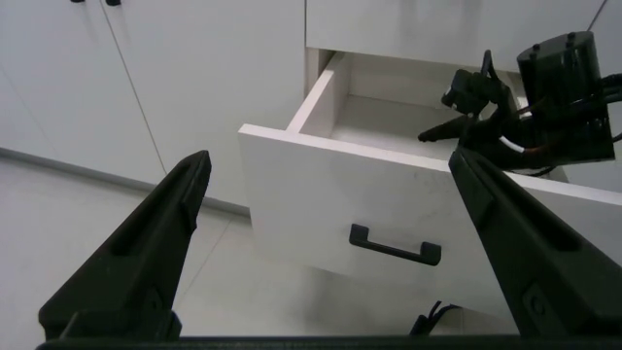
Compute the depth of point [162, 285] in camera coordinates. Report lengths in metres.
~0.086m.
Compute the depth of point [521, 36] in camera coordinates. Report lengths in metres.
~0.421m.
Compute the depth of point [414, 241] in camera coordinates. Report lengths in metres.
~0.342m.
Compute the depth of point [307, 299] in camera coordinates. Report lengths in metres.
~0.711m.
